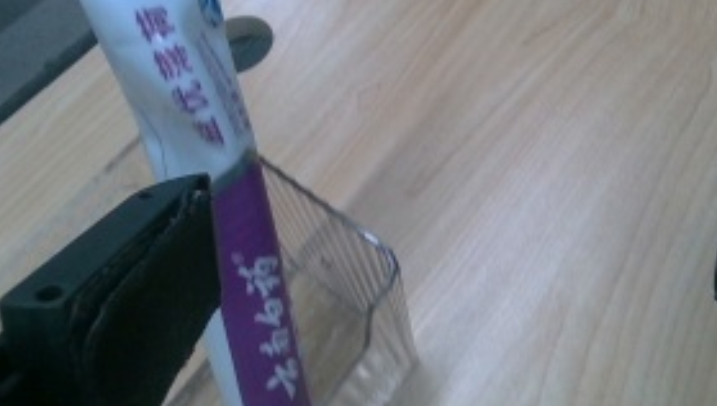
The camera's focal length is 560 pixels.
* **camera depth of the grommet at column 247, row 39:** 0.35 m
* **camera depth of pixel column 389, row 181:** 0.28 m
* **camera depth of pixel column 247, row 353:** 0.18 m
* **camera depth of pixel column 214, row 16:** 0.15 m
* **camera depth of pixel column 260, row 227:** 0.17 m
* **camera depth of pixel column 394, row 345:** 0.20 m
